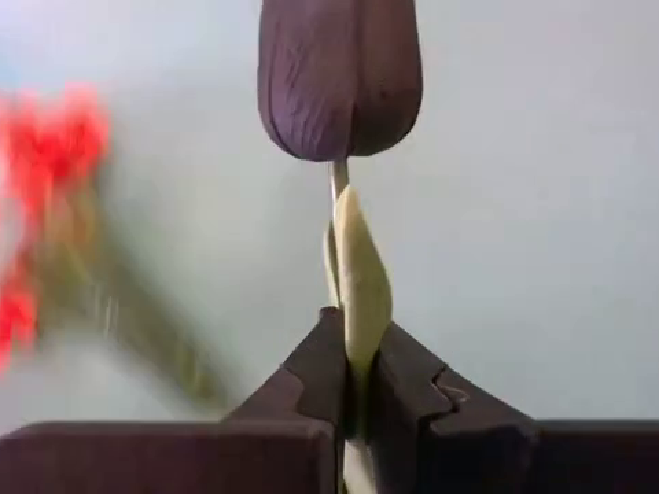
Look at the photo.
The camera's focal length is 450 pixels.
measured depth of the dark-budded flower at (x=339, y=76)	8 centimetres
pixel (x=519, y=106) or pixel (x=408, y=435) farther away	pixel (x=519, y=106)
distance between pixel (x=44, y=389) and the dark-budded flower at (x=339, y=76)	26 centimetres
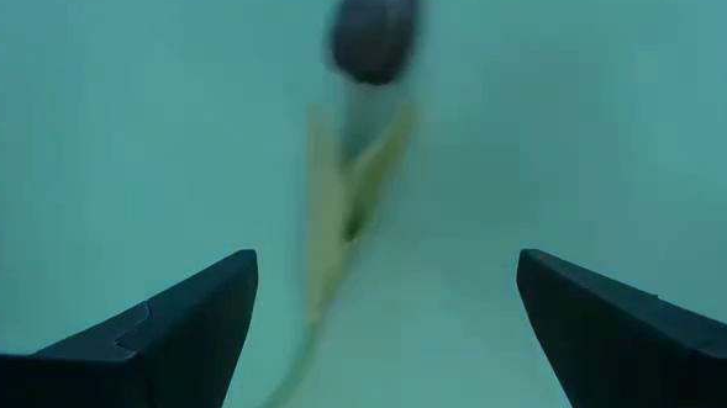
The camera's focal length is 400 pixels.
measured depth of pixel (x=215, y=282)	8 centimetres
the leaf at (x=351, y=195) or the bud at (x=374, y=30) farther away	the leaf
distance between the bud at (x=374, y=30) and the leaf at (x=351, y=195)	7 centimetres
